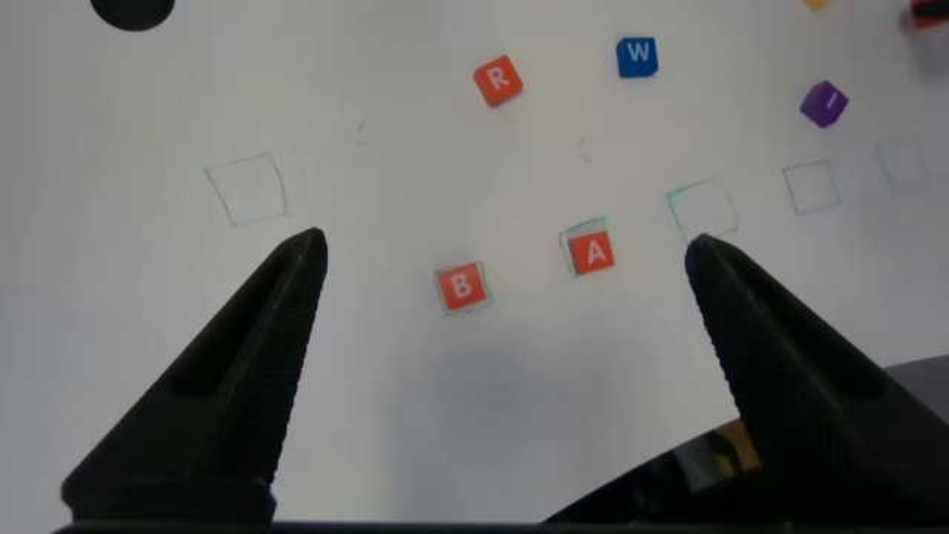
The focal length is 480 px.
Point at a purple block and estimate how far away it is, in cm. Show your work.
Location: (825, 103)
Opposite edges: (809, 92), (838, 115)
Apparent size = sqrt((838 - 809)^2 + (115 - 92)^2) = 37 px
Physical size: about 3.4 cm
Depth = focal length * physical size / apparent size = 480 * 3.4 / 37 = 44.1 cm
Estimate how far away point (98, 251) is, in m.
0.346
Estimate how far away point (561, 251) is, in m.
0.402
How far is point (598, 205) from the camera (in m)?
0.411
